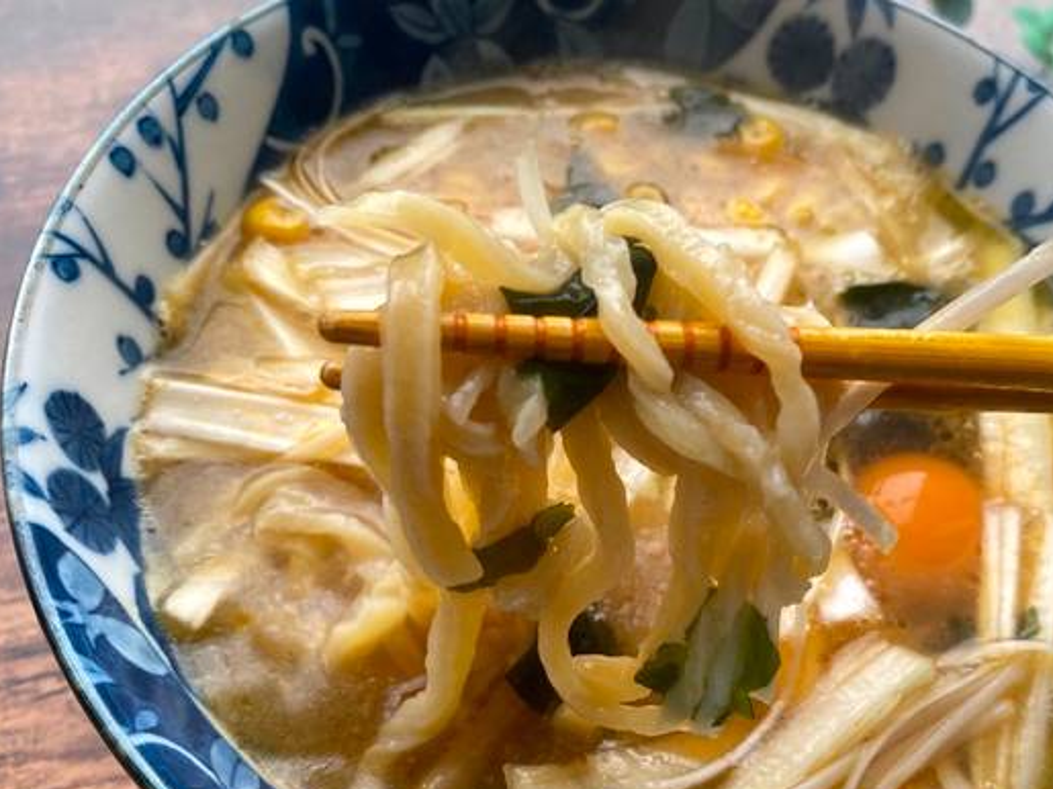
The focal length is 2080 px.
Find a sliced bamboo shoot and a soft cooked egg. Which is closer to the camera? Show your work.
Sliced bamboo shoot: pixel (773, 775), depth ≈ 31.4 cm
Soft cooked egg: pixel (923, 534), depth ≈ 35.4 cm
Depths: 31.4 < 35.4
Closer to the camera: sliced bamboo shoot
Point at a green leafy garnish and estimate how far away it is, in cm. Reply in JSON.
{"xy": [714, 665], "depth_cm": 28.5}
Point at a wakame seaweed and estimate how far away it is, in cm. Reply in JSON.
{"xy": [575, 303], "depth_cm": 26.3}
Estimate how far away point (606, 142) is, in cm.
39.9
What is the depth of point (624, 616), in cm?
33.3
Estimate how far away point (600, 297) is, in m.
0.259
